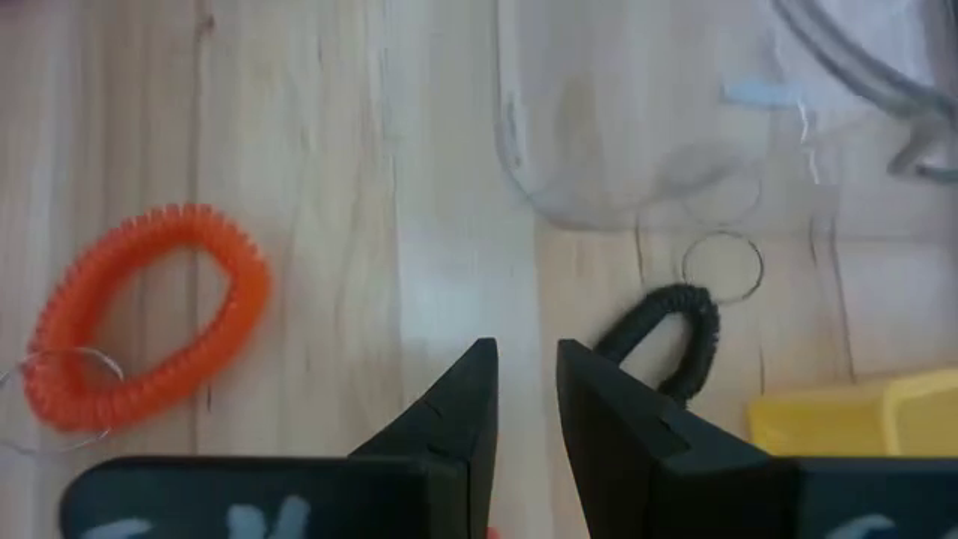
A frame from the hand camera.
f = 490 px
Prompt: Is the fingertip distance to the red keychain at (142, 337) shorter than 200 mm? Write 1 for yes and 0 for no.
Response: 1

